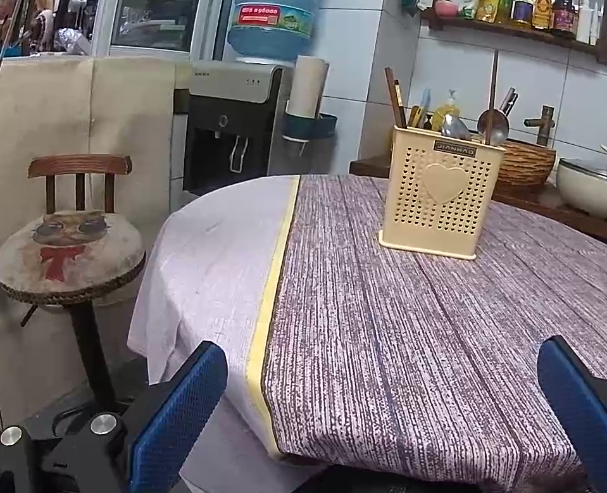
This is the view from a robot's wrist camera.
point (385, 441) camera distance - 21 centimeters
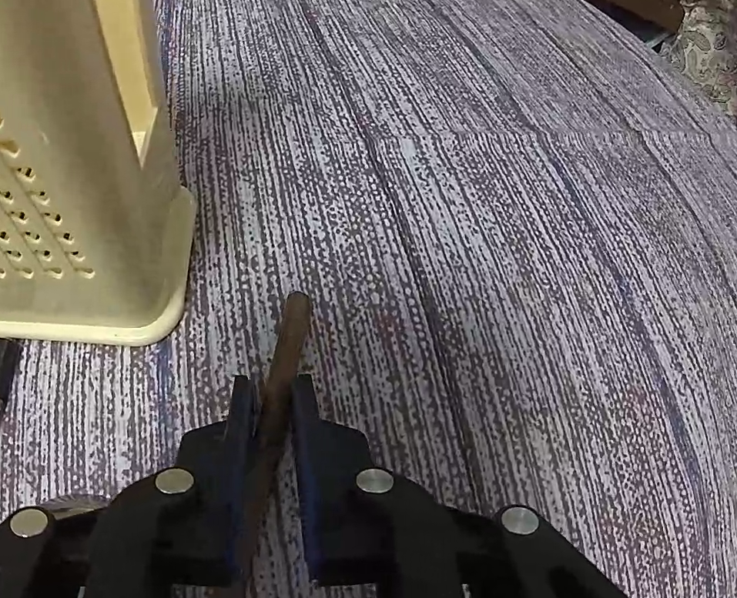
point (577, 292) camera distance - 16 centimeters
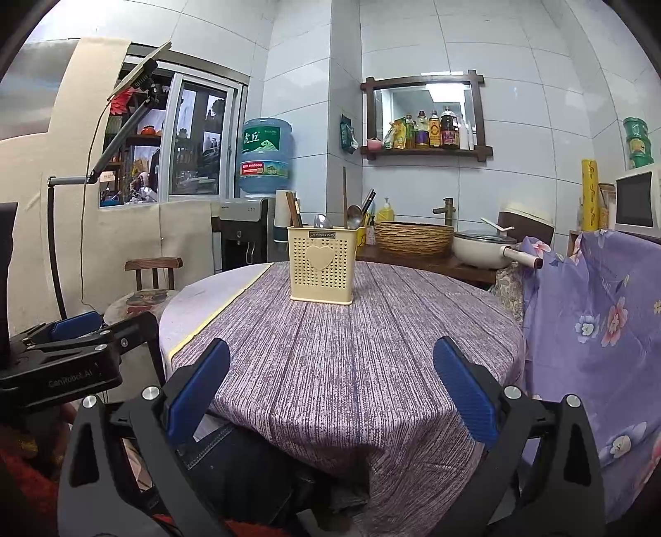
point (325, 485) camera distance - 25 centimeters
